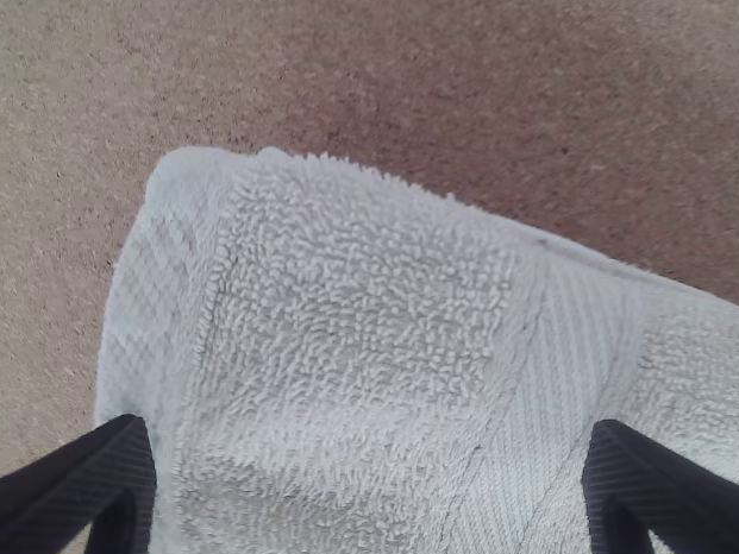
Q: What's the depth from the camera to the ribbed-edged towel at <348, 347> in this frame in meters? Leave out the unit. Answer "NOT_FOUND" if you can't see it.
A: 0.127
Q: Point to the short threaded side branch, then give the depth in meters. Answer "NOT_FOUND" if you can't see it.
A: NOT_FOUND
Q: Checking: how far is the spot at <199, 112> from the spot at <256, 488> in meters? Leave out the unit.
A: 0.080
